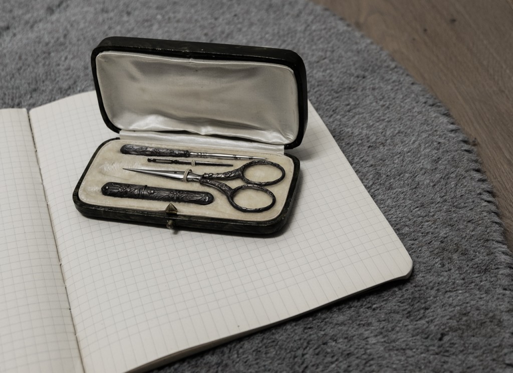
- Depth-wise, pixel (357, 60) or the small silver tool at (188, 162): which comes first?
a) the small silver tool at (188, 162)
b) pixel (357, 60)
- a
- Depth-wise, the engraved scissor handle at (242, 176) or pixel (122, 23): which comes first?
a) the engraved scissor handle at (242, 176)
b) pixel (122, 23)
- a
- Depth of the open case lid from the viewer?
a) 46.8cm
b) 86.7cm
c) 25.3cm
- a
